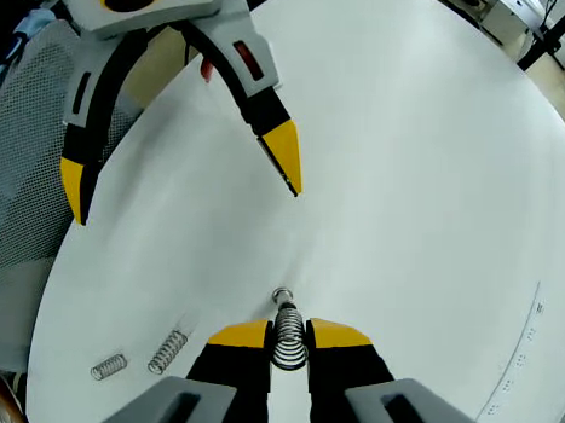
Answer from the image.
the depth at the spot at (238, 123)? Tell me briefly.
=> About 23.7 centimetres from the camera.
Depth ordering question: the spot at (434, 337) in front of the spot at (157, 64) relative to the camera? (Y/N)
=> Y
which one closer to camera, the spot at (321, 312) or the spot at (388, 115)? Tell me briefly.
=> The closer one is the spot at (321, 312).
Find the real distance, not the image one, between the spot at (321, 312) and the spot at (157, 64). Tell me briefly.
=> I get 145.1 centimetres.
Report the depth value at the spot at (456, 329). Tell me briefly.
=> Roughly 20.9 centimetres.
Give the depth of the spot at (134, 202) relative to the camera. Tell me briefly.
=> The spot at (134, 202) sits about 21.8 centimetres away.
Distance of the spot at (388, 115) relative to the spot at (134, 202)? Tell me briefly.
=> Around 27.9 centimetres.
